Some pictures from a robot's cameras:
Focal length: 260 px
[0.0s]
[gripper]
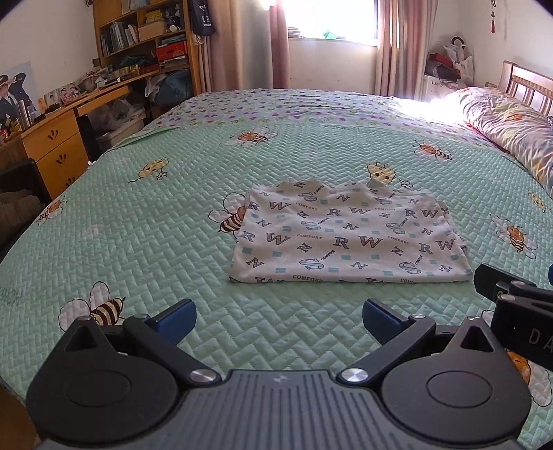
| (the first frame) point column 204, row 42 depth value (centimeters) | 168.1 |
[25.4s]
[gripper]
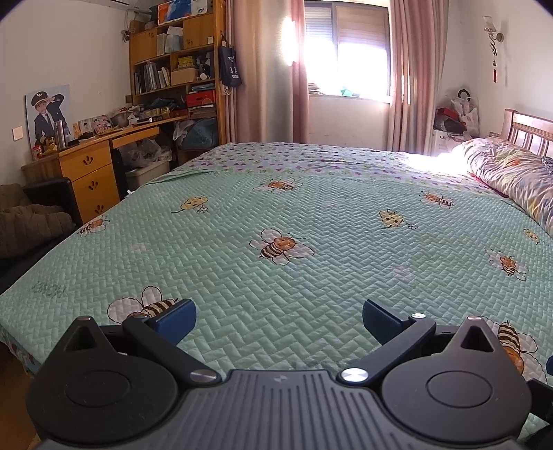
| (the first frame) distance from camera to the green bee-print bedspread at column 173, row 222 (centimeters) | 44.1 |
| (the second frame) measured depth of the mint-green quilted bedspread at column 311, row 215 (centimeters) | 68.3 |
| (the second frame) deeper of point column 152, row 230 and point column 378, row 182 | point column 378, row 182 |
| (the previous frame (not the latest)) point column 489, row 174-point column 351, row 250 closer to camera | point column 351, row 250 |
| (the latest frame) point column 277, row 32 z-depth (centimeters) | 188.1 |
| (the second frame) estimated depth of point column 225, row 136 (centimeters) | 224.5 |
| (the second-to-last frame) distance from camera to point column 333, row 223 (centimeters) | 42.2 |
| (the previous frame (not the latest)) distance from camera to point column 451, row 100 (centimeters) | 116.8 |
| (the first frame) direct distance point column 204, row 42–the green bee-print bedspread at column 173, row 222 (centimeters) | 213.2 |
